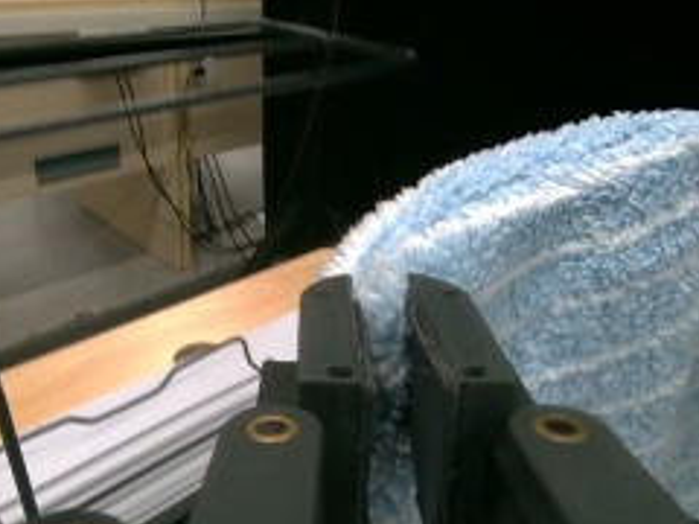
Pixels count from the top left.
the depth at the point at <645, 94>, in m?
1.116 m.

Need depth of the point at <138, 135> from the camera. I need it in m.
1.545 m.

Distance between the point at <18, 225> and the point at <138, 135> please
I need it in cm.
70.1 cm.

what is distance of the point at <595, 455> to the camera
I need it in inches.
2.5 in.

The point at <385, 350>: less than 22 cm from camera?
Yes.

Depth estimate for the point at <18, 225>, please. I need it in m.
1.959 m.

